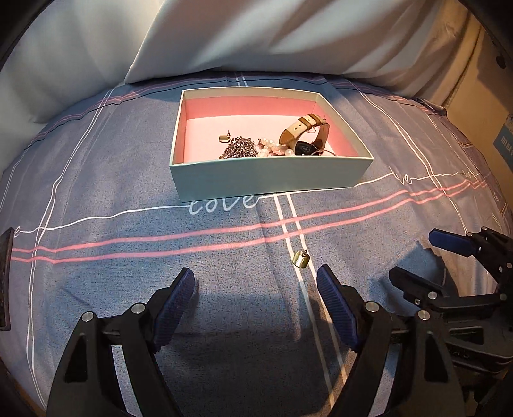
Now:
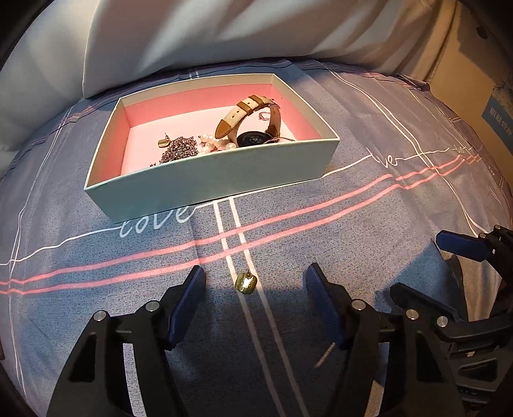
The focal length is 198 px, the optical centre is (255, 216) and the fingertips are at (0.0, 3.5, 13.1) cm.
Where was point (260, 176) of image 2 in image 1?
[310, 180]
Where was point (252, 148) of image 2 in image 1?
[308, 157]
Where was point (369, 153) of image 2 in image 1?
[391, 171]
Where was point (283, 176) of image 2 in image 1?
[327, 182]
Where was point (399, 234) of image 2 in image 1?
[410, 236]
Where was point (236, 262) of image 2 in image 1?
[293, 243]
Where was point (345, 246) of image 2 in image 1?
[371, 240]
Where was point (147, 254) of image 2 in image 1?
[219, 230]
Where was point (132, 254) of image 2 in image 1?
[203, 229]
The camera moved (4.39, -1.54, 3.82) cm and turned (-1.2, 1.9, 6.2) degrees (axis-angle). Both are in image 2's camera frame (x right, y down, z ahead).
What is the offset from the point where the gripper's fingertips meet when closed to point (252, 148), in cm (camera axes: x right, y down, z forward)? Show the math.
Same point in image 1: (308, 157)
Lens distortion: too large to triangulate
Depth by eye ~ 12.6 cm
Right of the camera ~ -0.2 cm
Down from the camera ~ -4.5 cm
From the fingertips = (right, down, depth) - fingertips = (-0.2, -4.5, 12.6) - (0.0, 3.5, 13.1) = (-0.2, -8.0, -0.5) cm
Between the fingers? no
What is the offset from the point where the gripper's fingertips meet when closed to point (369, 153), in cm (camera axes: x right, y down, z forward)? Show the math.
Same point in image 1: (391, 171)
Lens distortion: too large to triangulate
Depth by eye ~ 18.6 cm
Right of the camera ~ 12.7 cm
Down from the camera ~ -7.0 cm
From the fingertips = (right, down, depth) - fingertips = (12.7, -7.0, 18.6) - (0.0, 3.5, 13.1) = (12.7, -10.5, 5.5) cm
Between the fingers? no
